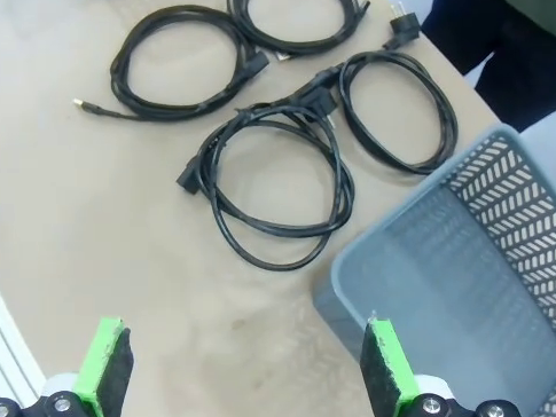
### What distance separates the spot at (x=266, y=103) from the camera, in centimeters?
I'd say 41.2 centimeters.

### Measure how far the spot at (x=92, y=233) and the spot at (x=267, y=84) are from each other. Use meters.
~0.246 meters

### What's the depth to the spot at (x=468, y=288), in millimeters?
I'd estimate 407 millimeters.

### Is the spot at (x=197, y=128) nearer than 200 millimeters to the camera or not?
no

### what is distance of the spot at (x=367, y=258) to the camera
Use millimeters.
That's 404 millimeters.

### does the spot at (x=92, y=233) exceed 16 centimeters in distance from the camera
yes

